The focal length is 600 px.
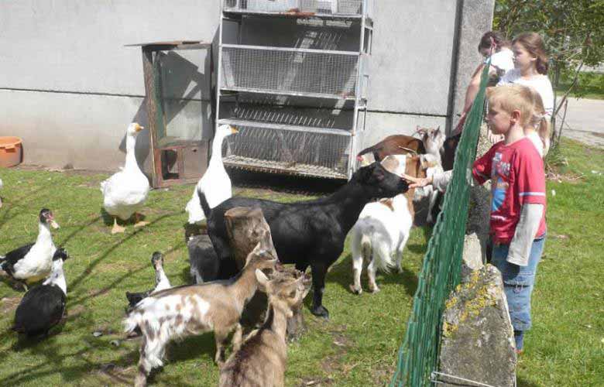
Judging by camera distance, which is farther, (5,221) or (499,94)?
(5,221)

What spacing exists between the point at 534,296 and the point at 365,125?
456 cm

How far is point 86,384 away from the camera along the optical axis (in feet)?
13.7

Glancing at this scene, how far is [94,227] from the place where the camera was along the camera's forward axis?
25.0ft

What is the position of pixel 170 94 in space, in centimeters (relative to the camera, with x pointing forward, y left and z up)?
(986, 217, 165)

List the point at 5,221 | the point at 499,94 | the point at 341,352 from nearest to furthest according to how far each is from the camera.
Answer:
the point at 499,94, the point at 341,352, the point at 5,221

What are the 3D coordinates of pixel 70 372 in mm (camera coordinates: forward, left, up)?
(4328, 1686, -1303)

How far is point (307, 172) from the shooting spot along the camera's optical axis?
8.98m

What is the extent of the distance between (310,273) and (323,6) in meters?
4.49

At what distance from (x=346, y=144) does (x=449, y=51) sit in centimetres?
207

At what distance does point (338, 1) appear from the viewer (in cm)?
886

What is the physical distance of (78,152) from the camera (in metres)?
10.8

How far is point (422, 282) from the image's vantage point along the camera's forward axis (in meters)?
1.85

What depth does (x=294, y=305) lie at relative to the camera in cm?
393

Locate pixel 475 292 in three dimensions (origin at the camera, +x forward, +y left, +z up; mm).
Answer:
(2391, -695, -400)

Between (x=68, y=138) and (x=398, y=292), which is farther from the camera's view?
(x=68, y=138)

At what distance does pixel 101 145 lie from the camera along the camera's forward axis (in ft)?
34.9

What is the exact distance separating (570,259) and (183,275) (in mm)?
4245

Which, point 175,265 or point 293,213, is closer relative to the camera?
point 293,213

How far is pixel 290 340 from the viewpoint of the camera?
15.9 ft

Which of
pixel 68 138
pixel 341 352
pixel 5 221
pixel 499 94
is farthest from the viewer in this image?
pixel 68 138

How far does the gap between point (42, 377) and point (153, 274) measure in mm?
1923

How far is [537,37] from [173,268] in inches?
164
